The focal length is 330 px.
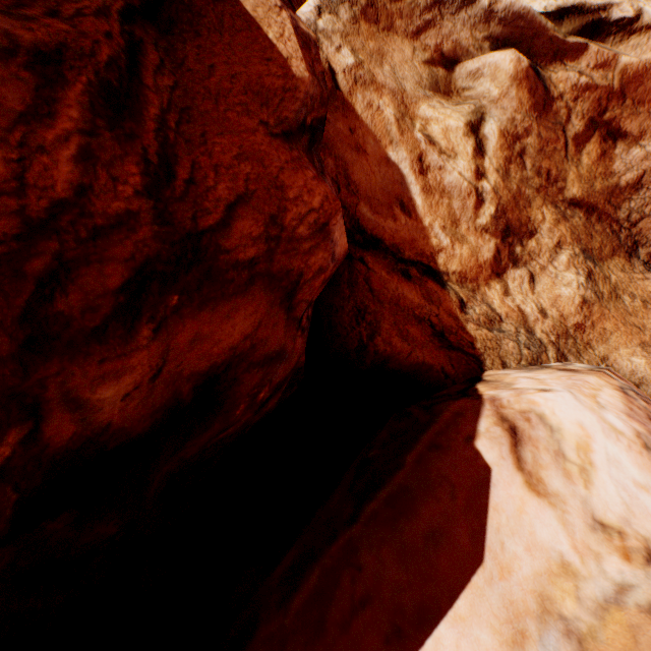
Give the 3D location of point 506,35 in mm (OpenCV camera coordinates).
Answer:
(4011, -6451, 7230)

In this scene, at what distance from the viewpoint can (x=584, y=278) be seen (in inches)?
314

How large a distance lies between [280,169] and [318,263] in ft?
3.76

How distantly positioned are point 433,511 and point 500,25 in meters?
9.76

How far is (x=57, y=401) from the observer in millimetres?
2396

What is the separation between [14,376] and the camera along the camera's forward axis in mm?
2146

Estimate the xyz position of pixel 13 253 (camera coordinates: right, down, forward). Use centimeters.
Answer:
(-199, -46, 208)

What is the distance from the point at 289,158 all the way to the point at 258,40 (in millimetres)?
1418

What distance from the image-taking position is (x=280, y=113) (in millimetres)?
3887

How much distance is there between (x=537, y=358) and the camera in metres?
7.77

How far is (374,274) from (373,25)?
18.0 ft

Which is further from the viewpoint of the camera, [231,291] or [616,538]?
[616,538]

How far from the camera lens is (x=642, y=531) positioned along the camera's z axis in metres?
3.89

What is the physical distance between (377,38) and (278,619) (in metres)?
10.2

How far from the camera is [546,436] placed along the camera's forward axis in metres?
4.74

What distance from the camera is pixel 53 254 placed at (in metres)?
2.20

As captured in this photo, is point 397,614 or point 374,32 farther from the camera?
point 374,32

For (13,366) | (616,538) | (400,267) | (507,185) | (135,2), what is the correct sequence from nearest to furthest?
(13,366)
(135,2)
(616,538)
(400,267)
(507,185)

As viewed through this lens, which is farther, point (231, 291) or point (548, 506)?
point (548, 506)

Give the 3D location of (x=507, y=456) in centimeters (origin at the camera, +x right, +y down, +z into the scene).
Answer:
(253, 182, 454)

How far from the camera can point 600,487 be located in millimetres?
4273

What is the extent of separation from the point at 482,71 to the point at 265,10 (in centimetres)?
577

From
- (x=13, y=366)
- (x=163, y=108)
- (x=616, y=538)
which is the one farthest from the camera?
(x=616, y=538)
